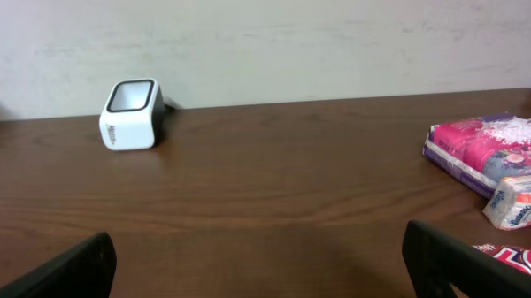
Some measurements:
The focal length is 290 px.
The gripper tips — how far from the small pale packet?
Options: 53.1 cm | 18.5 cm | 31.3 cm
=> 31.3 cm
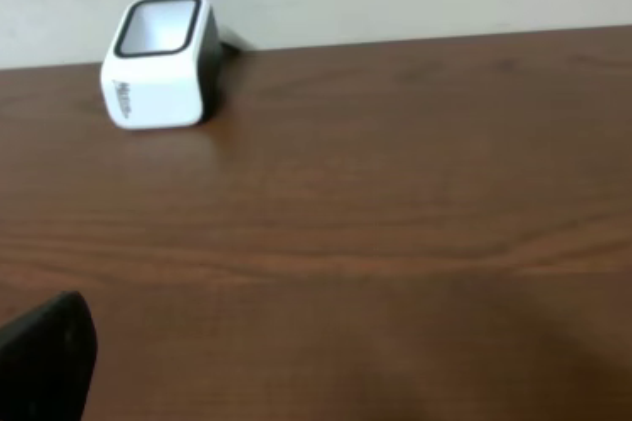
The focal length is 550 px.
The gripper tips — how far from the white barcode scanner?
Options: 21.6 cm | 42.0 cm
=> 42.0 cm
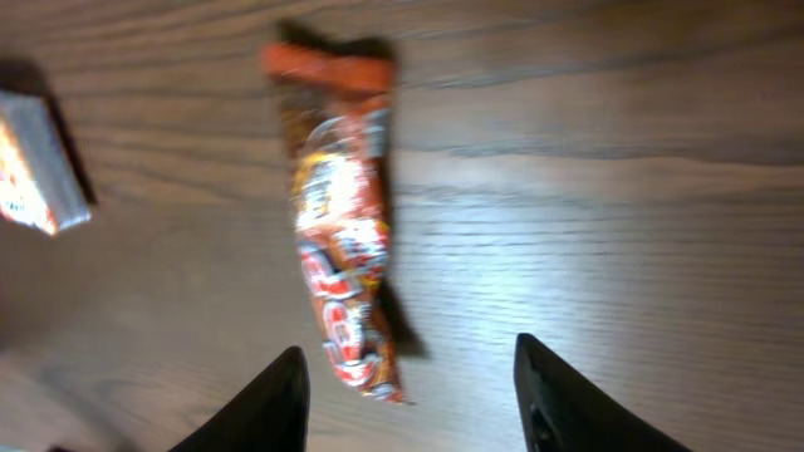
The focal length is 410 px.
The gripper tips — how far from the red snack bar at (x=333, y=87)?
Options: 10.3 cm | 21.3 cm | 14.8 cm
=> 10.3 cm
